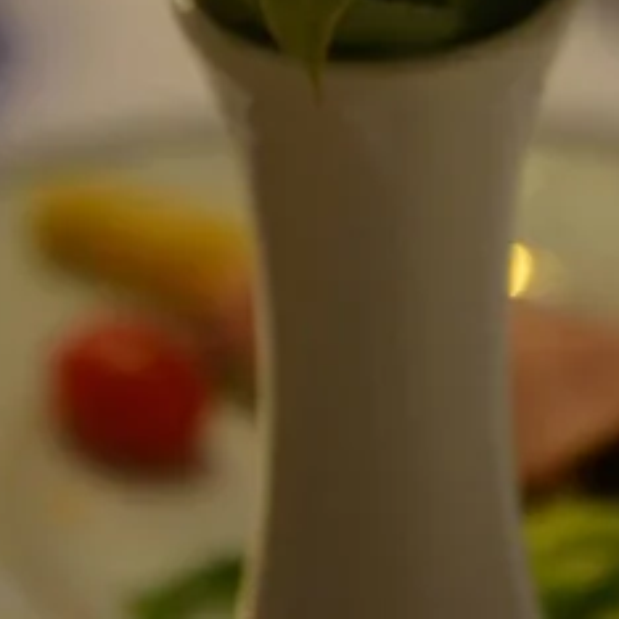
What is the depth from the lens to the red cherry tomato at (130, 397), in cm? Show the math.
Edge pixels: (49, 396), (210, 396)
Real span across the view ≈ 2.5 cm
Span in the image = 210 − 49 = 161 px
Focal length ≈ 3920 px
Distance from the camera = focal length × real span ÷ span in the image = 3920 × 2.5 ÷ 161 = 60.9 cm
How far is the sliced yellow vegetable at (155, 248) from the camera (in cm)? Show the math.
Edge pixels: (32, 204), (253, 283)
Real span across the view ≈ 3.9 cm
Span in the image = √((253 − 32)² + (283 − 204)²) = 235 px
Distance from the camera = focal length × real span ÷ span in the image = 3920 × 3.9 ÷ 235 = 65.1 cm
